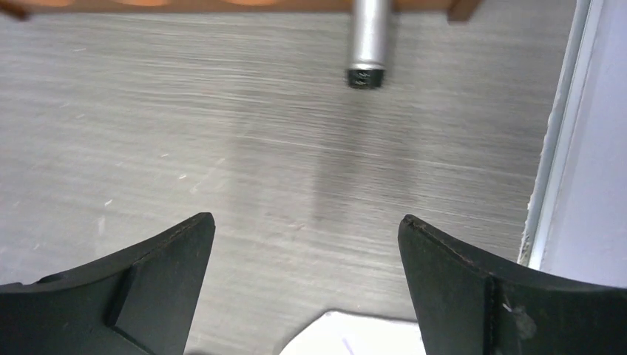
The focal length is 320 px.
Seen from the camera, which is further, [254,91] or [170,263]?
[254,91]

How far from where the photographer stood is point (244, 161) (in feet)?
0.943

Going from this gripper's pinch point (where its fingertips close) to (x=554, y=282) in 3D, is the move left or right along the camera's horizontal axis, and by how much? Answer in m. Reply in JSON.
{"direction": "right", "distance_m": 0.058}

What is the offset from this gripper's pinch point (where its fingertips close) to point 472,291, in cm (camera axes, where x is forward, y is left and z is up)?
(-6.7, -4.5, -1.0)

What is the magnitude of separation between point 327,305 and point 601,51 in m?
0.287

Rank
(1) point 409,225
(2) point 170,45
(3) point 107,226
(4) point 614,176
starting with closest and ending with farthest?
(1) point 409,225 → (4) point 614,176 → (2) point 170,45 → (3) point 107,226

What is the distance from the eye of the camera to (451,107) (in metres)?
0.252

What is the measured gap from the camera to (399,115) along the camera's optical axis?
260 mm

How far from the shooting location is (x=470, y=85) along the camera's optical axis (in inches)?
9.79

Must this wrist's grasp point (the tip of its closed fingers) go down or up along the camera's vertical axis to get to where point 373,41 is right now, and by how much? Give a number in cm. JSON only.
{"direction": "up", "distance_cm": 11.3}

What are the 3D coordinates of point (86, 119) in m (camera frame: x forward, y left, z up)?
(0.315, 0.222, 0.062)

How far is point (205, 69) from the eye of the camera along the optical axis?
11.37 inches

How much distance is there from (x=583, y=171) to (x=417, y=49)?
15.6 centimetres

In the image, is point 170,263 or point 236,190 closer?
point 170,263

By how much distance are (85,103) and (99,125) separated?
2.7 cm

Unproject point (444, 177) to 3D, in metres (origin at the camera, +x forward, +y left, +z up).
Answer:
(0.257, -0.108, 0.003)

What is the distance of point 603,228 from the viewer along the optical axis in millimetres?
237

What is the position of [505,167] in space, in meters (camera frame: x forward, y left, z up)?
(0.249, -0.153, 0.011)

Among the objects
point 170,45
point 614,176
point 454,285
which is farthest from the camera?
point 170,45

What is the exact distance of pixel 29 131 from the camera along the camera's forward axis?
0.329 meters

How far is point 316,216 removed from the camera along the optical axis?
0.278 metres

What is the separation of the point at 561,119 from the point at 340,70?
0.173 metres

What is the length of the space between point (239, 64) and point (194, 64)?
44 millimetres

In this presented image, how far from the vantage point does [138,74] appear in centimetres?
30.2

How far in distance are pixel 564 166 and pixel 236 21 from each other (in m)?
0.291

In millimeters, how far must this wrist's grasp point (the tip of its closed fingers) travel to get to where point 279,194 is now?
136
